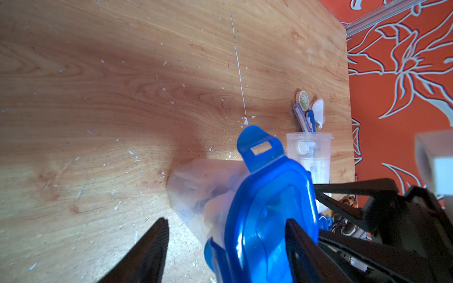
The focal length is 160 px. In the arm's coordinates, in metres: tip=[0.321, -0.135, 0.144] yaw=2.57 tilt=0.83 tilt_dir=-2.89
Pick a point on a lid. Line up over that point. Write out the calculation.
Lid: at (257, 260)
Spot straight below the gripper: (228, 226)
Error right in the picture ≈ 0.010 m
Error up in the picture ≈ -0.015 m
Picture right, in the arm's axes = (cos(yaw), sin(yaw)) = (cos(2.57), sin(2.57)) = (-0.841, 0.541)
Picture up, in the arm's axes = (-sin(yaw), cos(yaw)) = (-0.541, -0.841)
Move = error right × picture right + error up × picture up = 0.010 × (-0.841, 0.541) + (-0.015) × (-0.541, -0.841) = (0.000, 0.018) m
Goal = tip + move = (0.321, -0.135) + (0.000, 0.018) = (0.321, -0.117) m
Length of the move = √(0.000² + 0.018²) = 0.018 m
Lined up before the move (within 0.02 m)? 0.018 < 0.02, so yes
